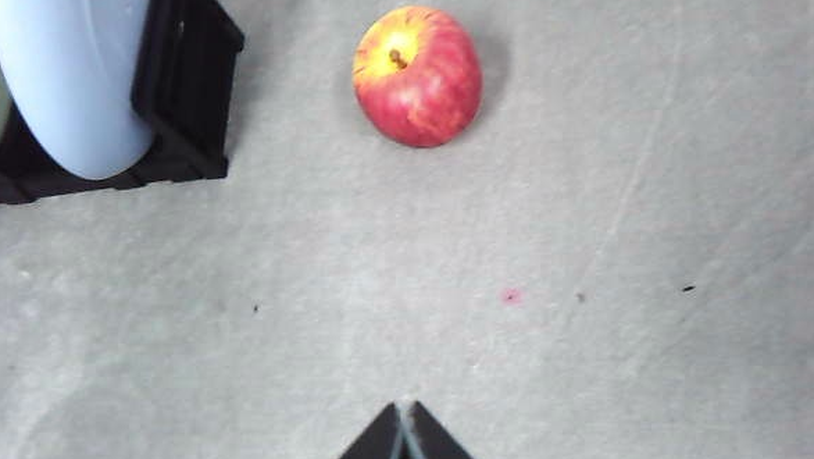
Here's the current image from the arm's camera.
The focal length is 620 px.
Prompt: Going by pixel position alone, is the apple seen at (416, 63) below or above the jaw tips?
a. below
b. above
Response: b

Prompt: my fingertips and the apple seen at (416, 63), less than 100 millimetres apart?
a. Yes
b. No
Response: b

